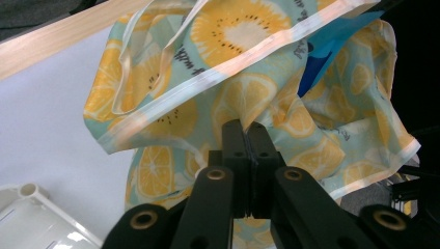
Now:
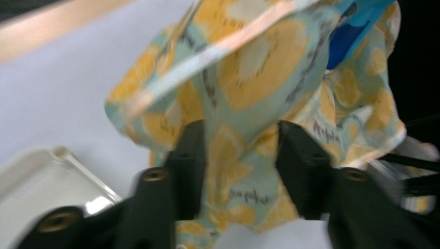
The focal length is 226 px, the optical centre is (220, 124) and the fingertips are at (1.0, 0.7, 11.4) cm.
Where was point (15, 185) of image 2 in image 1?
out of view
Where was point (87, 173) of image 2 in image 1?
[57, 211]
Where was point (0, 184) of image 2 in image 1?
out of view
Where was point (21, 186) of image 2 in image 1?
out of view
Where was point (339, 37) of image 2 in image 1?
[306, 68]
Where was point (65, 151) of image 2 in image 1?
[34, 190]
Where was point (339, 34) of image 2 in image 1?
[307, 65]
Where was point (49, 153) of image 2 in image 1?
[16, 192]
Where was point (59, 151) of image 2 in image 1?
[27, 191]
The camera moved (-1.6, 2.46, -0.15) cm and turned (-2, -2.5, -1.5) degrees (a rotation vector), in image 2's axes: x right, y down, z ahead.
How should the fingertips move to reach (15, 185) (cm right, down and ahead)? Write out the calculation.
In image 1: out of view, so can't triangulate
Estimated depth ≈ 23.6 cm
Right of the camera ≈ -21.7 cm
Down from the camera ≈ 6.4 cm
From the fingertips = (right, down, depth) - fingertips = (-21.7, 6.4, 23.6) - (1.0, 0.7, 11.4) = (-22.7, 5.7, 12.2) cm
Is that point where the fingertips would close? no
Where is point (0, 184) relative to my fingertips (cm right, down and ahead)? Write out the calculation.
In image 1: out of view, so can't triangulate
Estimated depth ≈ 22.1 cm
Right of the camera ≈ -21.7 cm
Down from the camera ≈ 5.9 cm
From the fingertips = (right, down, depth) - fingertips = (-21.7, 5.9, 22.1) - (1.0, 0.7, 11.4) = (-22.7, 5.2, 10.7) cm
Is that point where the fingertips would close? no
